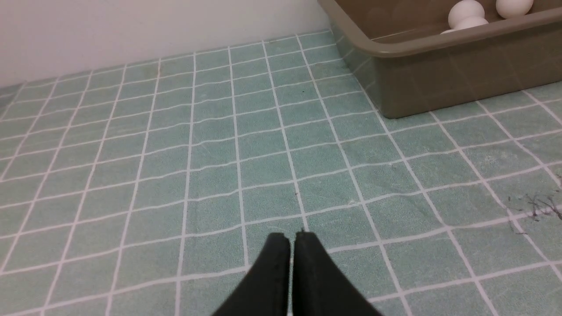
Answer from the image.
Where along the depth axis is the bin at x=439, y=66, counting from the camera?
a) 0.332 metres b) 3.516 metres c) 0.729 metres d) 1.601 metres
a)
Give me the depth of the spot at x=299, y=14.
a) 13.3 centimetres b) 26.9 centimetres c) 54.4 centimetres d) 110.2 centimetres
c)
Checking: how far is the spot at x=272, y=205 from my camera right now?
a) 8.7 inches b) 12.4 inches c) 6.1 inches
b)
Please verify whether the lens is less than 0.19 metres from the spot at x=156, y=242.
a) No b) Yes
a)
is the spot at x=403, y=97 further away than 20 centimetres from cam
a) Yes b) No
a)
